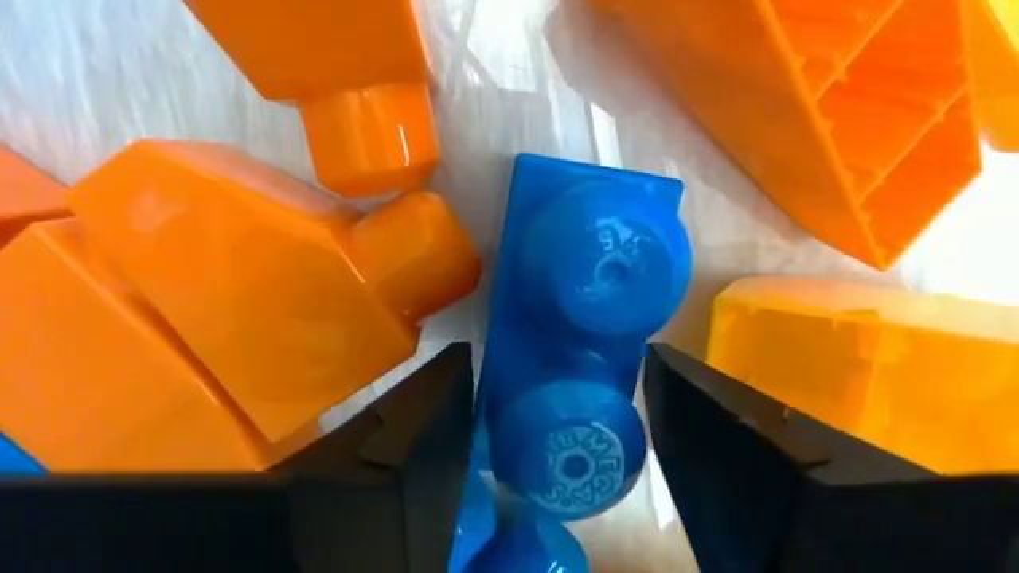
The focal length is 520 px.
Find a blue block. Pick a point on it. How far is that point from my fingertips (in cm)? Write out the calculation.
Where the fingertips would meet: pixel (559, 374), depth: about 10.9 cm
Blue block: pixel (593, 272), depth: about 8.5 cm
Ahead = object depth - fingertip depth = 8.5 - 10.9 = -2.4 cm
Right of the fingertips: about 0.3 cm
Down from the fingertips: about -2.1 cm
Total distance = sqrt(ahead^2 + right^2 + down^2) = sqrt((-2.4)^2 + 0.3^2 + (-2.1)^2) = 3.2 cm
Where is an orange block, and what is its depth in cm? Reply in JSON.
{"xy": [295, 285], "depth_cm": 10.5}
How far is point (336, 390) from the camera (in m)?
0.111
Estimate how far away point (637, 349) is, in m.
0.097
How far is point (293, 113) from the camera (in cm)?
12.7
